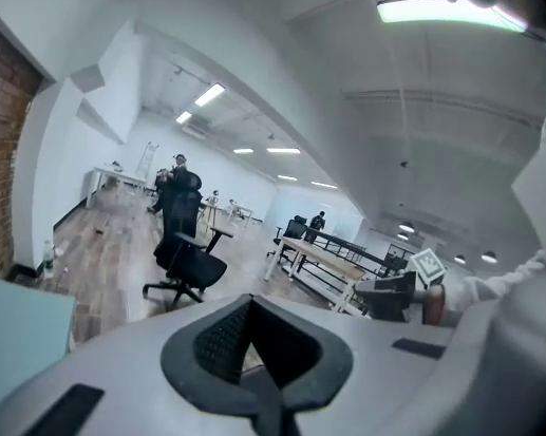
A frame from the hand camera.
Which of the two, point x=328, y=103 or point x=138, y=216, is further from the camera?
[A] point x=138, y=216
[B] point x=328, y=103
[A] point x=138, y=216
Please tell me whether point x=146, y=90 or point x=256, y=98 is farther from the camera.
[A] point x=146, y=90
[B] point x=256, y=98
[A] point x=146, y=90
Point x=347, y=127 or point x=135, y=262, farther from camera?
[A] point x=135, y=262
[B] point x=347, y=127
[B] point x=347, y=127
Let me know the depth of point x=152, y=204.
[A] 3.99 m
[B] 2.57 m
[C] 1.65 m
[D] 6.20 m
[A] 3.99 m
